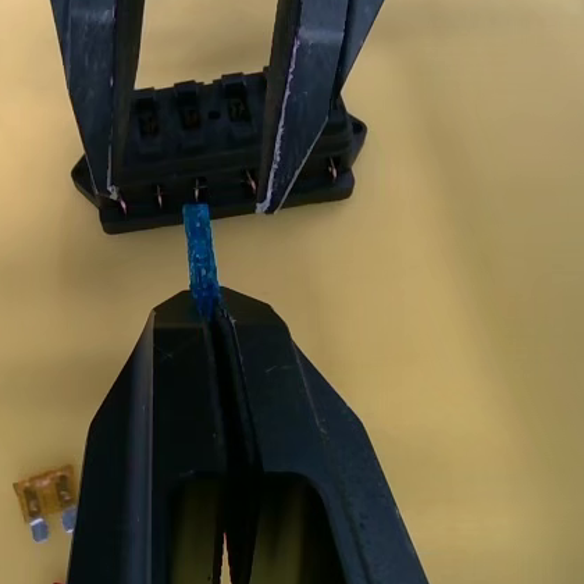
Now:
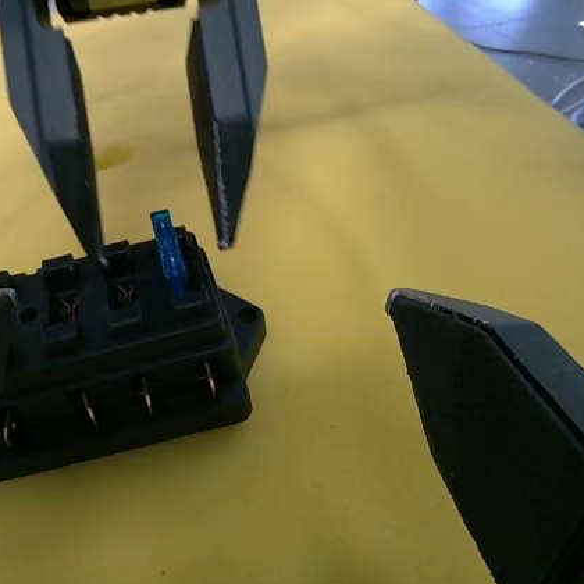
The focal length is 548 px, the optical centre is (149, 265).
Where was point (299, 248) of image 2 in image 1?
[379, 70]
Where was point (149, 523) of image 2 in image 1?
[281, 253]
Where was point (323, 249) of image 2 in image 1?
[397, 72]
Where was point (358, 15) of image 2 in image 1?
out of view
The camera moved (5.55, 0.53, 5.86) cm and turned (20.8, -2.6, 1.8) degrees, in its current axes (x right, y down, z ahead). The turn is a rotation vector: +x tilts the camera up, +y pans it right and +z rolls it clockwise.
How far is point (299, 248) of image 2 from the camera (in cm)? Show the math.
Same point in image 1: (379, 70)
Lens distortion: small
Without the rotation = (379, 70) rotated by (-20.8, 2.6, -1.8) degrees = (391, 268)
Parallax in x = 391 - 299 = 92 px
Pixels from centre = 391 - 149 = 242 px
Depth = (focal length * move right - pixels from centre * move ahead) / parallax = (548 * 5.55 - 242 * 5.86) / 92 = (3041.4 - 1418.12) / 92 = 1623.28 / 92 = 17.6 cm
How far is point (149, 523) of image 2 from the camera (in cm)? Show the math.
Same point in image 1: (281, 253)
Lens distortion: small
Without the rotation = (281, 253) rotated by (-20.8, 2.6, -1.8) degrees = (319, 456)
Parallax in x = 319 - 149 = 170 px
Pixels from centre = 319 - 149 = 170 px
Depth = (focal length * move right - pixels from centre * move ahead) / parallax = (548 * 5.55 - 170 * 5.86) / 170 = (3041.4 - 996.2) / 170 = 2045.2 / 170 = 12.0 cm
